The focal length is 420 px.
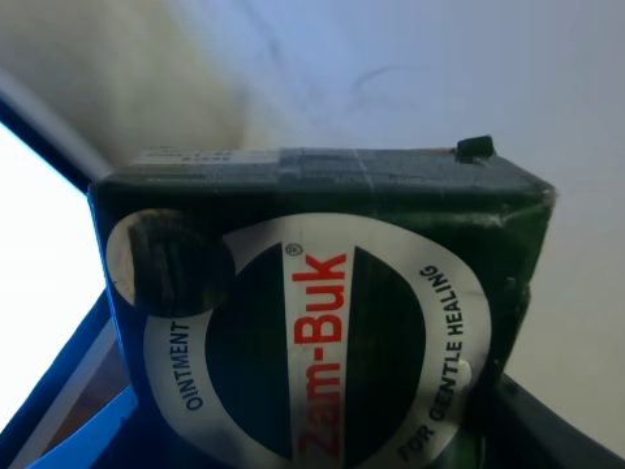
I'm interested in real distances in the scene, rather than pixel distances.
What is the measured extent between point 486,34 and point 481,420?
11.1 centimetres

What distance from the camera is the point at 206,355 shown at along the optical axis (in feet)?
0.215

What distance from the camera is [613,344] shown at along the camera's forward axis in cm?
21.7

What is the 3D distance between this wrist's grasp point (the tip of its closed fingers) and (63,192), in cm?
8.2

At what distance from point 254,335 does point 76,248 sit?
74mm

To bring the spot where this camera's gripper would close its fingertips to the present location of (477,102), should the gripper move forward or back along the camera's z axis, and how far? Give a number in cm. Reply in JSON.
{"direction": "forward", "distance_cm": 4.3}

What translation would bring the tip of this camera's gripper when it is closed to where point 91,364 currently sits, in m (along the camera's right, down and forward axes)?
(-0.057, 0.001, 0.018)

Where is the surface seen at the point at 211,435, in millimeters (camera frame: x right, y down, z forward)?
(-17, 34, 70)

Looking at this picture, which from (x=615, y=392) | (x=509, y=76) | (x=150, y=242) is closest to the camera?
(x=150, y=242)

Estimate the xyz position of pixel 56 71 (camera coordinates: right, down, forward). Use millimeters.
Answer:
(-86, -55, 138)

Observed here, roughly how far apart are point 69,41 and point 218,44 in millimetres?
49

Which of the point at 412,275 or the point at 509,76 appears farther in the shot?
the point at 509,76

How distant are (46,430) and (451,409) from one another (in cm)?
9.8

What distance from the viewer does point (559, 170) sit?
0.152 m

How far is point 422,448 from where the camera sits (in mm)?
74

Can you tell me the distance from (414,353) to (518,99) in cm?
10.6

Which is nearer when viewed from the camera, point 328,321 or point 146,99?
point 328,321

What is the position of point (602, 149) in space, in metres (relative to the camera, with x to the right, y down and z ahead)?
(0.099, -0.029, 0.146)

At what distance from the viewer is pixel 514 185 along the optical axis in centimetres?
6.2

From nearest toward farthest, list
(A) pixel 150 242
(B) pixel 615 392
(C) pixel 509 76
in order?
(A) pixel 150 242 < (C) pixel 509 76 < (B) pixel 615 392

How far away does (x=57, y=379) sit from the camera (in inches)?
4.21

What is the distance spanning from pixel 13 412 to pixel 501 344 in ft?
0.362

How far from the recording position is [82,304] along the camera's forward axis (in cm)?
11.3

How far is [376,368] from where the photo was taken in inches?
2.67

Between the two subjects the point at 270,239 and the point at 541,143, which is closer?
the point at 270,239

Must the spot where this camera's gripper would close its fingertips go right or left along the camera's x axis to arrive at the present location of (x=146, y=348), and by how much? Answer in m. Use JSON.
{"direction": "left", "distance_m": 0.023}

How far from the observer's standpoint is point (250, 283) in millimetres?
62
